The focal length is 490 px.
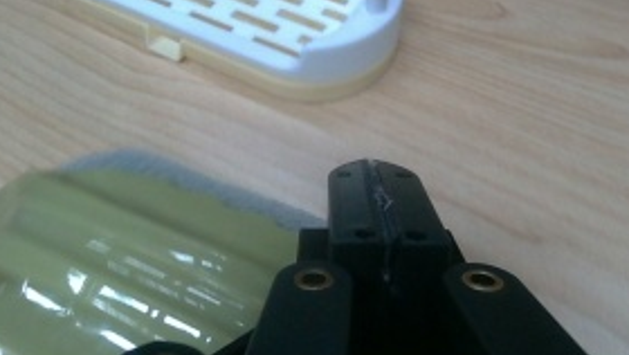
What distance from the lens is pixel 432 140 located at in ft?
0.57

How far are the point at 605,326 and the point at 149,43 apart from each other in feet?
0.64

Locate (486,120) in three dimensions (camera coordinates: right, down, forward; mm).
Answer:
(63, -21, 178)

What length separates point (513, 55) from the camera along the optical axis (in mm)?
195

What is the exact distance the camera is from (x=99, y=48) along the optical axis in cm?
20.9

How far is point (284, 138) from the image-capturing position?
17.9 cm

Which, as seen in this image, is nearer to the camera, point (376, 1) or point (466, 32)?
point (376, 1)

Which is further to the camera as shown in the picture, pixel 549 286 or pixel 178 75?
pixel 178 75

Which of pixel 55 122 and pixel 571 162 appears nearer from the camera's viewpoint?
pixel 571 162

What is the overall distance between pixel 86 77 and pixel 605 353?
0.21 m

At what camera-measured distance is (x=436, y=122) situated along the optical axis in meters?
0.18

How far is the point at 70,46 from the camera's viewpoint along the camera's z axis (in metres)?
0.21

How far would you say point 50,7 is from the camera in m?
0.23

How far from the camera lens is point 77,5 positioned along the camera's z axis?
0.22m

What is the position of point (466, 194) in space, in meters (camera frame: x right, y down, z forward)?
(0.051, 0.006, 0.163)

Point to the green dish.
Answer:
(104, 284)

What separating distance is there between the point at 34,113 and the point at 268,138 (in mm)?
94

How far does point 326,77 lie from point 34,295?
4.44 inches
